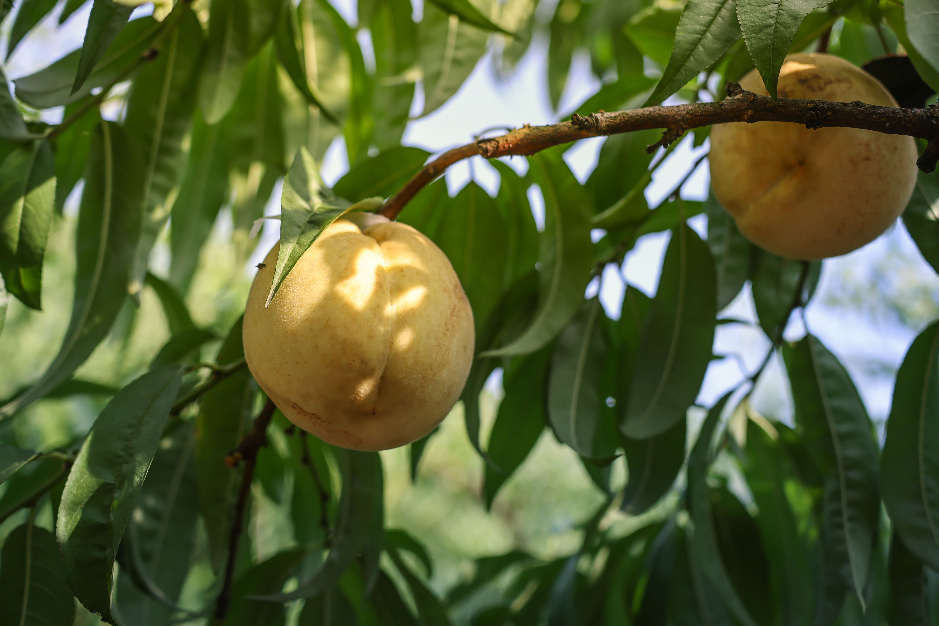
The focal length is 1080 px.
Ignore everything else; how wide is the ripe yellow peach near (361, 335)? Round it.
A gripper closing on the ripe yellow peach near (361, 335) needs an opening of about 7 cm.
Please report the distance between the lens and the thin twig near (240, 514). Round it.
The thin twig near (240, 514) sits 40 cm from the camera.
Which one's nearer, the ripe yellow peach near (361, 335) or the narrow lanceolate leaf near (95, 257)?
Out of the ripe yellow peach near (361, 335) and the narrow lanceolate leaf near (95, 257), closest to the camera is the ripe yellow peach.
